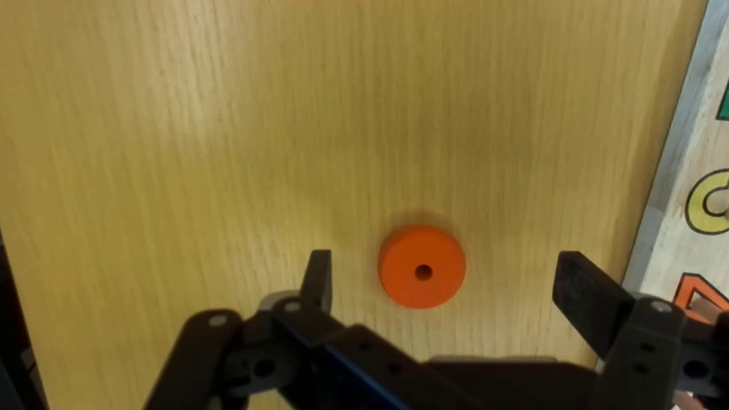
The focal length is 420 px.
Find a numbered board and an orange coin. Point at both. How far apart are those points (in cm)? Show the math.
Numbered board: at (694, 160), depth: about 16.1 cm
Orange coin: at (422, 257), depth: about 17.3 cm
Difference across the image: about 11.0 cm
Depth difference = 17.3 - 16.1 = 1.2 cm
Total distance = sqrt(difference across the image^2 + depth difference^2) = sqrt(11.0^2 + 1.2^2) = 11.1 cm
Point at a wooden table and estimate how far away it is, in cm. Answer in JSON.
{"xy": [227, 142], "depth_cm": 16.9}
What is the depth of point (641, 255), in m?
0.177
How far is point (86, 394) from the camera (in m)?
0.203
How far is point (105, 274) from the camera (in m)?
0.185
